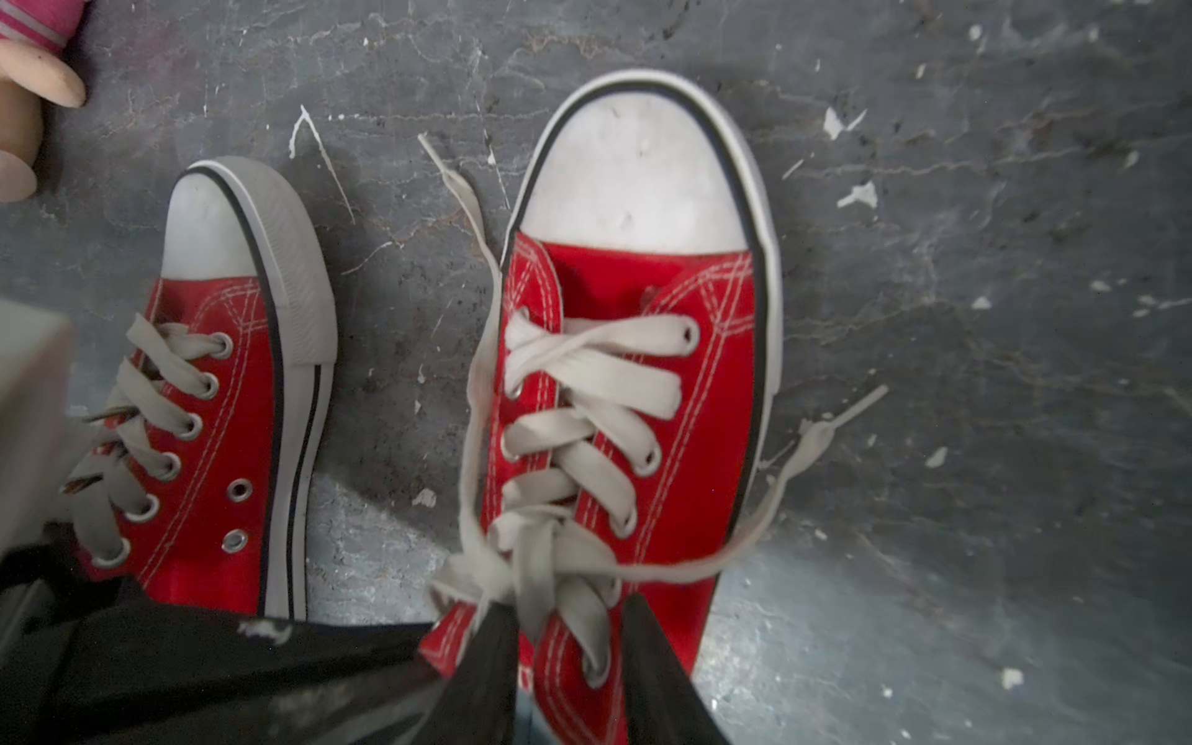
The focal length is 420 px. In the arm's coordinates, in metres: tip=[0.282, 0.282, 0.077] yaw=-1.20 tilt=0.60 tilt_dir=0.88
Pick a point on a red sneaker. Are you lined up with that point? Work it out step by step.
Red sneaker: pixel (188, 495)
Going straight down, the gripper lands at: (577, 611)
Offset right in the picture ≈ -0.161 m
Offset up in the picture ≈ 0.008 m
Picture right, in the arm's axes = (cos(yaw), sin(yaw)) = (cos(-1.20), sin(-1.20)) = (0.362, -0.932)
Picture up, in the arm's axes = (-sin(yaw), cos(yaw)) = (0.932, 0.362)
Move = offset right · picture right + offset up · picture up = -0.161 · (0.362, -0.932) + 0.008 · (0.932, 0.362) = (-0.051, 0.153) m
Target = tip + move = (0.282, 0.282) + (-0.051, 0.153) = (0.231, 0.435) m
Length of the move = √((-0.051)² + 0.153²) = 0.161 m
Lined up (within 0.02 m)? 0.161 ≥ 0.02, so no
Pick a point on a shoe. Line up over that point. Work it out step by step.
Shoe: pixel (626, 365)
Going straight down, the gripper lands at: (577, 611)
Offset right in the picture ≈ 0.009 m
Offset up in the picture ≈ 0.052 m
Picture right, in the arm's axes = (cos(yaw), sin(yaw)) = (cos(-1.20), sin(-1.20)) = (0.362, -0.932)
Picture up, in the arm's axes = (-sin(yaw), cos(yaw)) = (0.932, 0.362)
Move = offset right · picture right + offset up · picture up = 0.009 · (0.362, -0.932) + 0.052 · (0.932, 0.362) = (0.052, 0.010) m
Target = tip + move = (0.282, 0.282) + (0.052, 0.010) = (0.334, 0.292) m
Length of the move = √(0.052² + 0.010²) = 0.053 m
Lined up before moving (within 0.02 m)? 0.053 ≥ 0.02, so no
